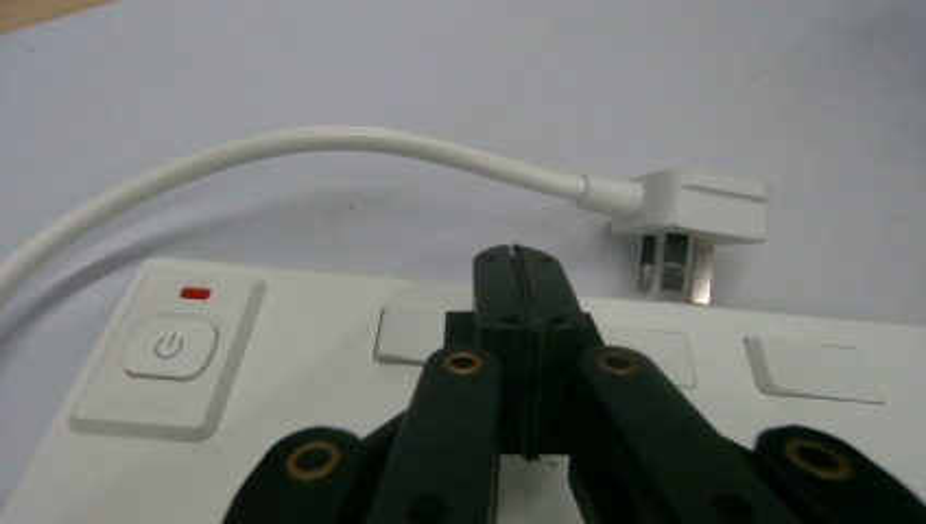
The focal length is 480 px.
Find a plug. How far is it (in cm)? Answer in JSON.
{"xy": [693, 210], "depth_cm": 12.6}
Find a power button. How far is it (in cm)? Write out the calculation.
Position in the image: (171, 343)
Edges: (130, 344), (213, 351)
Size in pixels = √((213 - 130)² + (351 - 344)²) = 83 px
Real size ≈ 1.8 cm
Depth = focal length · real size / size in pixels = 480 · 1.8 / 83 = 10.4 cm
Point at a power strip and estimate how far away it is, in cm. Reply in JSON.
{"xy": [245, 354], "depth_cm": 10.4}
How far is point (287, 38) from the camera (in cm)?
21.4
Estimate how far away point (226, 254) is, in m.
0.148
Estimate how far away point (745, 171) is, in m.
0.186
